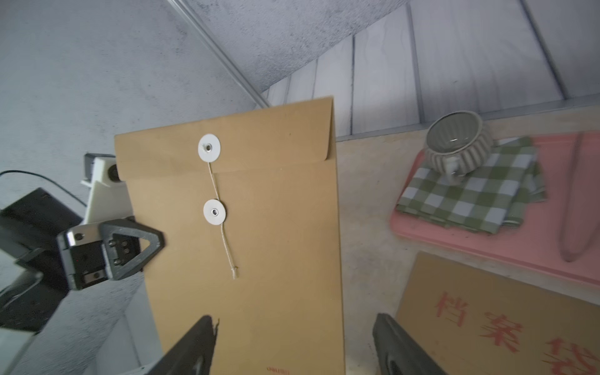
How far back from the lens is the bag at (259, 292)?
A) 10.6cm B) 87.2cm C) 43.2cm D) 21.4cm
D)

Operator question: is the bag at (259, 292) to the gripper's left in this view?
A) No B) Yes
B)

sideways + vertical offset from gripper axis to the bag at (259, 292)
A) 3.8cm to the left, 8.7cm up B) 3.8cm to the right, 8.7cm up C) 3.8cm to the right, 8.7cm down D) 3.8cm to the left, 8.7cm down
D)

